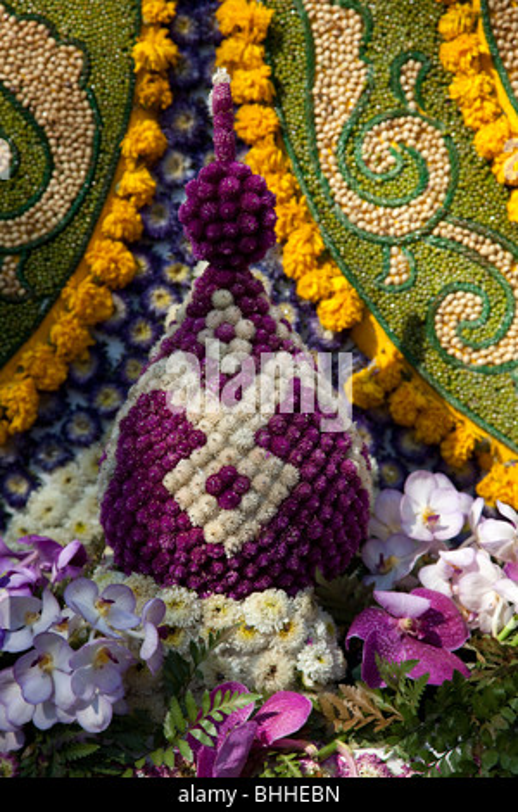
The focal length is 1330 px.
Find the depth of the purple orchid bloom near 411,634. Approximately 87.7 cm
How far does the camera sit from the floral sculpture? Approximately 86.7 cm
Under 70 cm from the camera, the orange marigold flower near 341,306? No
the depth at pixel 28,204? Approximately 102.2 cm
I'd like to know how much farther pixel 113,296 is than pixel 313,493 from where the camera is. Approximately 17.1 cm
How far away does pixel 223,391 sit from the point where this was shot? Approximately 87.1 cm
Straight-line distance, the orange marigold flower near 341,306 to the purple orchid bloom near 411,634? Approximately 27.9 cm
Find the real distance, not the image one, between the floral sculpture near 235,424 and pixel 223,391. Approximately 2.3 cm
